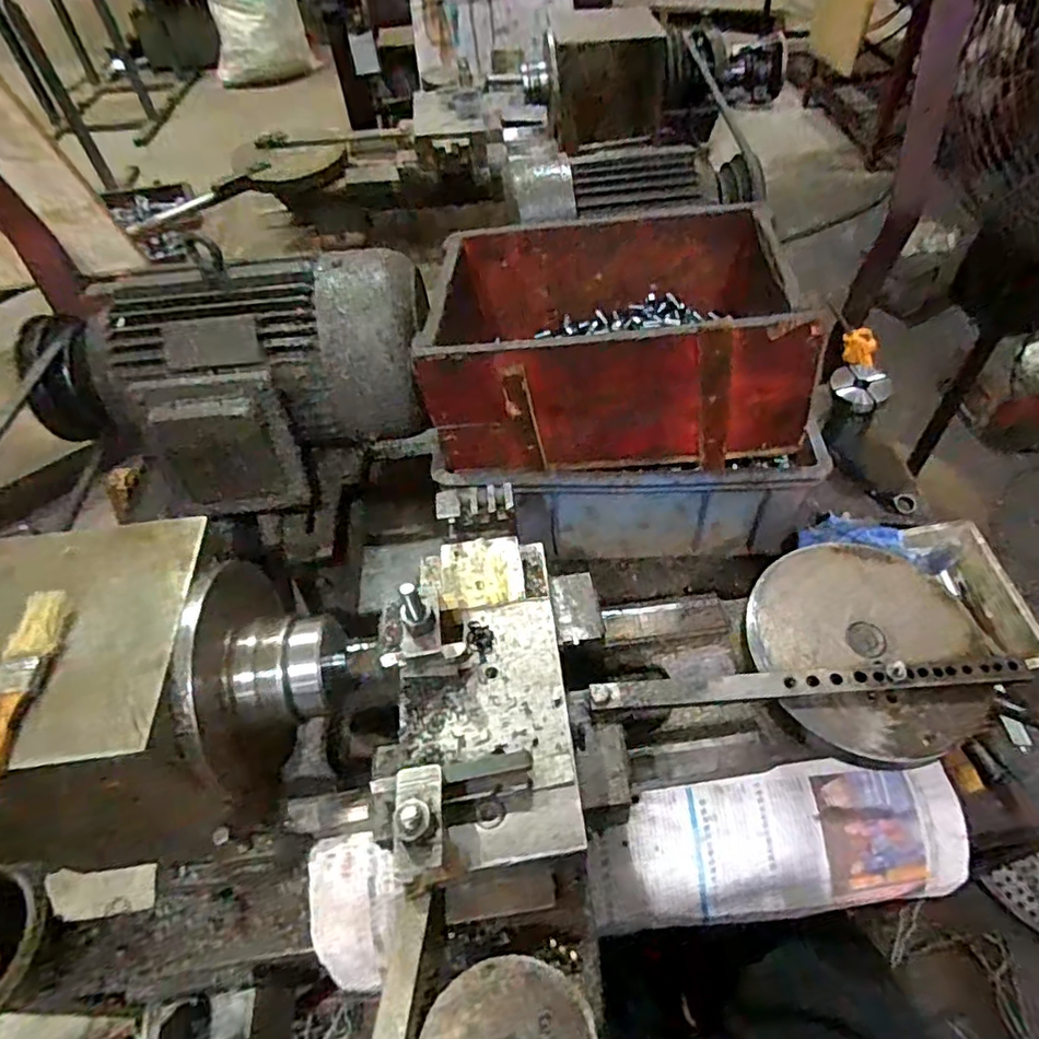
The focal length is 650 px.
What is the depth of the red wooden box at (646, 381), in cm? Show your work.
Edge pixels: (411, 357), (831, 330)
Actual size ≈ 43.2 cm
Size in the image = √((831 − 411)² + (357 − 330)²) = 421 px
Distance = focal length × actual size ÷ size in the image = 650 × 43.2 ÷ 421 = 66.7 cm
